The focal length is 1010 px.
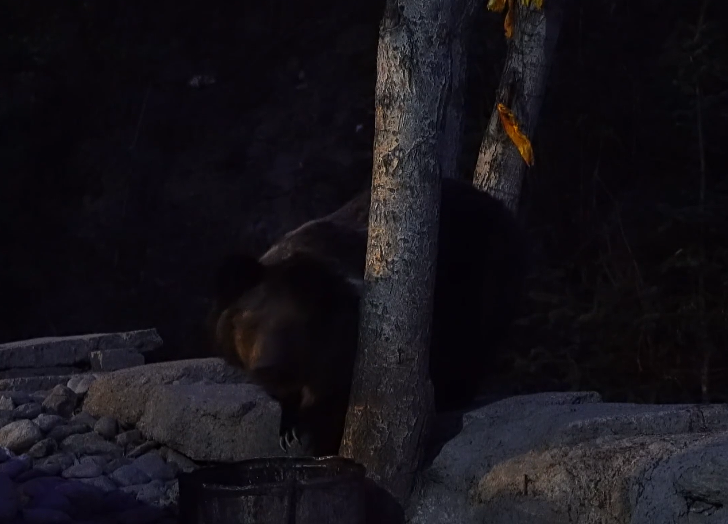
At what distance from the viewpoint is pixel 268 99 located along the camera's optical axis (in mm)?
9422

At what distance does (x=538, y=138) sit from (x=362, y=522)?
4954 mm

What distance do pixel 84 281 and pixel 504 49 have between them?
170 inches

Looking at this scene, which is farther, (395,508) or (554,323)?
(554,323)

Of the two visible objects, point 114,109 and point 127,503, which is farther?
point 114,109

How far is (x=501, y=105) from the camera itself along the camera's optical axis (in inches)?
200

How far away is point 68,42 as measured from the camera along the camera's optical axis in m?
9.03

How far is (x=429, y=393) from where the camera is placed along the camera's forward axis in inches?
129

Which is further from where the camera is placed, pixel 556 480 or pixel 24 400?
pixel 24 400

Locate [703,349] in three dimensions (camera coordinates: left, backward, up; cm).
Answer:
(-219, -655, -56)

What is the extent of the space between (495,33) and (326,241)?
377 centimetres

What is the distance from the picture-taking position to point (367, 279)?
325 centimetres

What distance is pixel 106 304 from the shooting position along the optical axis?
9094 millimetres

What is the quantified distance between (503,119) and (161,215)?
4936 mm

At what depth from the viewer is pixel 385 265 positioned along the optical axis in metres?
3.19

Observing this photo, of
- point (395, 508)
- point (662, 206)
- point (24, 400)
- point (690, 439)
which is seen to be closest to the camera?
point (690, 439)

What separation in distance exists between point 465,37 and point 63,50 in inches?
220

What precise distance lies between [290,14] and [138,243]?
2.55m

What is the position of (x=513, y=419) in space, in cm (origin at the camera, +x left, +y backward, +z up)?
(-51, -344, -54)

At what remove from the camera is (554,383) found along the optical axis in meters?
6.73

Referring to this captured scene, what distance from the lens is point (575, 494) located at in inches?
109

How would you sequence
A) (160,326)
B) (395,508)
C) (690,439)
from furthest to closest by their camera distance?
(160,326) → (395,508) → (690,439)

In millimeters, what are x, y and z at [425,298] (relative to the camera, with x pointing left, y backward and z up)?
(-193, -3205, -114)
